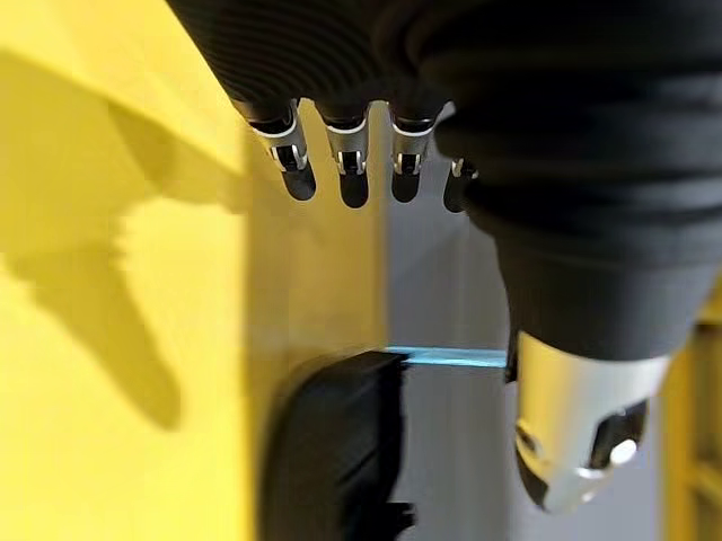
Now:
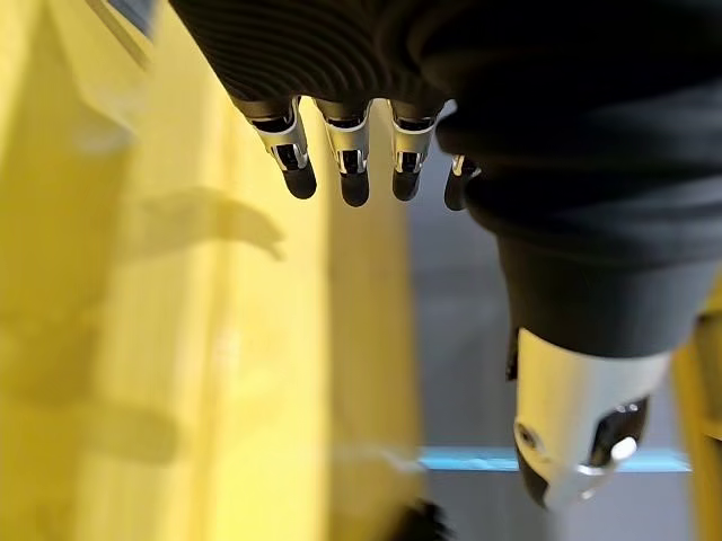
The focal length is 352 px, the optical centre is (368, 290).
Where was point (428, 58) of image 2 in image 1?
on the gripper
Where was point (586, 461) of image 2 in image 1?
on the gripper
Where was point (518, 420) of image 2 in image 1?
on the gripper
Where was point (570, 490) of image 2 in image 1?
on the gripper
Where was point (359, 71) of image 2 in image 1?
on the gripper
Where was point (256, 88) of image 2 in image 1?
on the gripper
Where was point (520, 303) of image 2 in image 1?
on the gripper
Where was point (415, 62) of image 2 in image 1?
on the gripper
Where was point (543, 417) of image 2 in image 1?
on the gripper
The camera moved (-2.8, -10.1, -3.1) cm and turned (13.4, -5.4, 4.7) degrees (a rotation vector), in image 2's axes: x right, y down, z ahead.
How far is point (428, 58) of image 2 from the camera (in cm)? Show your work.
Match in image 1: it moves with the camera, so can't triangulate
Estimated depth ≈ 5.7 cm
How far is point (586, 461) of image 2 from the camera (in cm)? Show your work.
Match in image 1: it moves with the camera, so can't triangulate
Estimated depth ≈ 7.5 cm
